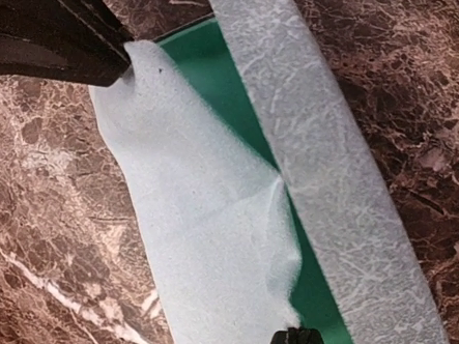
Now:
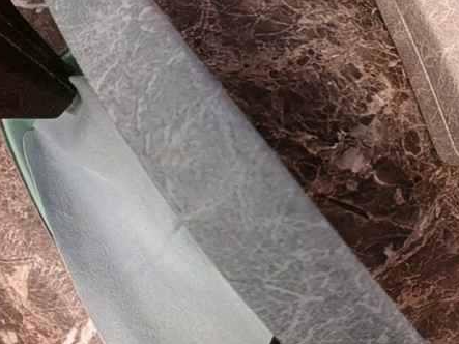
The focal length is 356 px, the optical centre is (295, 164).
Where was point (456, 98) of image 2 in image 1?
out of view
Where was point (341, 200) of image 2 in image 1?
[421, 195]
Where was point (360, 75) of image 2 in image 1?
[447, 82]
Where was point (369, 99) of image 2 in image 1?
[453, 105]
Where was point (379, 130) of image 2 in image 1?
out of view
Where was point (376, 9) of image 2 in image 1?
out of view
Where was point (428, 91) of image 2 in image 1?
out of view
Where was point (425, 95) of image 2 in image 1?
out of view
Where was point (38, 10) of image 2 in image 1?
out of view
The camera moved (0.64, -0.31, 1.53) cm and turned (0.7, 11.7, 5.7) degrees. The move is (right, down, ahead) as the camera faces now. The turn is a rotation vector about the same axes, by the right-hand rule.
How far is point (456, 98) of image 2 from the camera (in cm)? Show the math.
Same point in image 1: out of view, so can't triangulate
Depth ≈ 12.0 cm
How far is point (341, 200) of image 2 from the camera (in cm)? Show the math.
Same point in image 1: (421, 195)
Lens distortion: too large to triangulate
Depth ≈ 13.8 cm
